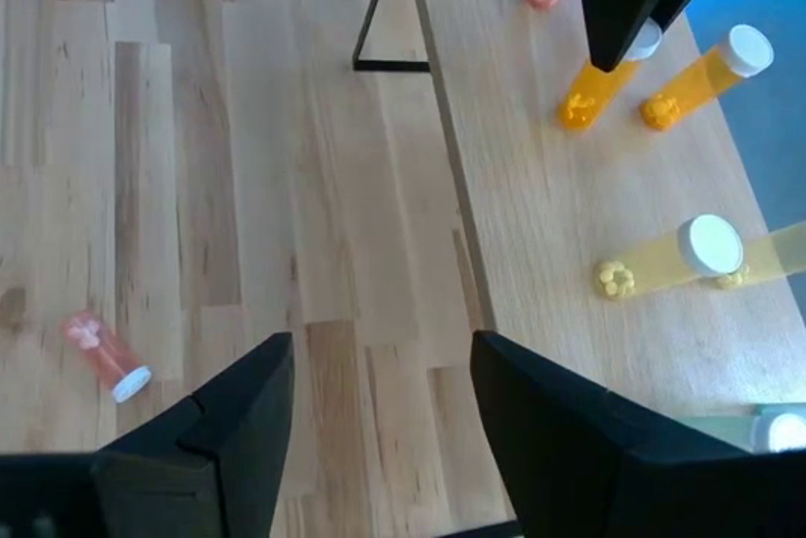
From the camera's view, the space between the yellow bottle @ (737, 58) and the pink bottle @ (121, 372) lies on which side of the pink bottle @ (121, 372), right or left? right
If a divider is placed between the pink bottle @ (121, 372) and the yellow bottle @ (737, 58), on which side of it in the image does the yellow bottle @ (737, 58) end up, left or right? right
